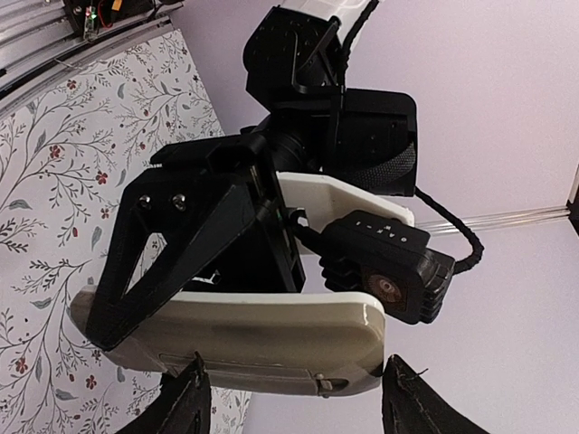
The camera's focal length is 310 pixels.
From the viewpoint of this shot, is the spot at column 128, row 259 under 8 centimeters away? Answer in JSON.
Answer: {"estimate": false}
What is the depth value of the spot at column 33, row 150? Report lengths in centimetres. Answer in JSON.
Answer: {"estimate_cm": 24.6}
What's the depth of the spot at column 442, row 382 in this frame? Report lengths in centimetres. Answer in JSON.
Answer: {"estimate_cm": 54.4}
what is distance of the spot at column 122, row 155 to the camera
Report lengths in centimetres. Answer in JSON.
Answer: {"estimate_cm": 38.1}
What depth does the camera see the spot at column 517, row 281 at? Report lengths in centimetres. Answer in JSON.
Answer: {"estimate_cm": 64.2}
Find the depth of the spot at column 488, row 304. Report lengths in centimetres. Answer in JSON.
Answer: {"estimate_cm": 63.4}
